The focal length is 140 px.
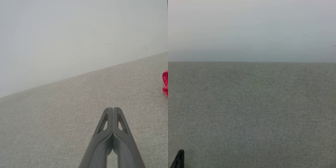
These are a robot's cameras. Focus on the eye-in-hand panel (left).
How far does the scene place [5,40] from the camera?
73.5 cm

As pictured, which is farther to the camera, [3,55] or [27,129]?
[3,55]

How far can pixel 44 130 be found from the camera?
31.4 cm

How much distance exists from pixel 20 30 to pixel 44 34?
103mm

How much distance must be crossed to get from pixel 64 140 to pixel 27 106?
0.216 metres

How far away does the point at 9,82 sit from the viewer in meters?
0.858

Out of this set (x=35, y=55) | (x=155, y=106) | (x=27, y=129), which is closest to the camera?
(x=155, y=106)

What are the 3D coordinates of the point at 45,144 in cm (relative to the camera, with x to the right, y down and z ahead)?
(-7.3, 11.4, 28.0)

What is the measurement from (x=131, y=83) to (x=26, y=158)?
260 millimetres

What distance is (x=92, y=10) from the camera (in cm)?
59.2

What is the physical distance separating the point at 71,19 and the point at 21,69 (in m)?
0.364

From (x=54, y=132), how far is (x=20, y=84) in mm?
632

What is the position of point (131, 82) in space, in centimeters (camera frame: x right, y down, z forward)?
(11.2, -0.5, 32.8)

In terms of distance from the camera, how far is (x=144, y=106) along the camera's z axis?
0.249 metres

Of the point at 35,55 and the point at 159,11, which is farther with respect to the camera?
the point at 35,55

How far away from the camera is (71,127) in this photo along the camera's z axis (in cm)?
28.6

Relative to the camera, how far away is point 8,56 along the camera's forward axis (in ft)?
2.549

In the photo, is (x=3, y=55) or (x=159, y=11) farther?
(x=3, y=55)

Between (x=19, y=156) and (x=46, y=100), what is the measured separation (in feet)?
0.541

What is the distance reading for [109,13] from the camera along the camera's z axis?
58.3 centimetres

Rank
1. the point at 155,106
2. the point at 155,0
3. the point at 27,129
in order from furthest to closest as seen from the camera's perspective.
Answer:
the point at 155,0
the point at 27,129
the point at 155,106

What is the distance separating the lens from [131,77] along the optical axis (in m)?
0.347

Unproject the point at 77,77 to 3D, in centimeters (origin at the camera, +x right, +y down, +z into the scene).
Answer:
(-2.1, -2.2, 50.0)
